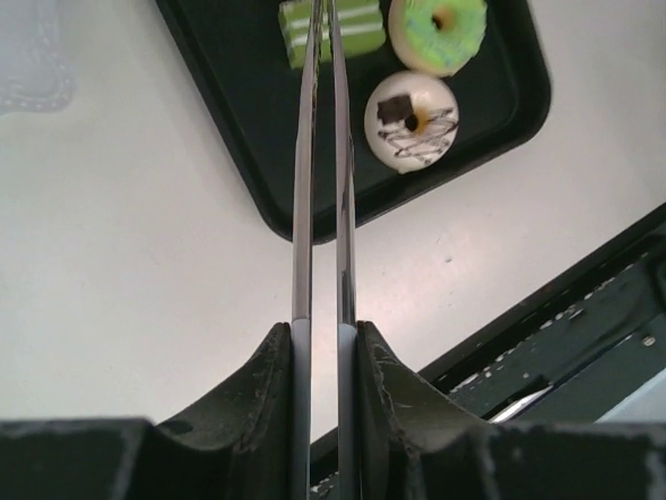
The real-world width of the white doughnut near [413, 106] is close to 6.8 centimetres.
The range from the camera to the white doughnut near [413, 106] is 33.5 centimetres.
The direct distance between the tray near [226, 31] and the white doughnut near [413, 106] works out to 13.6 centimetres.
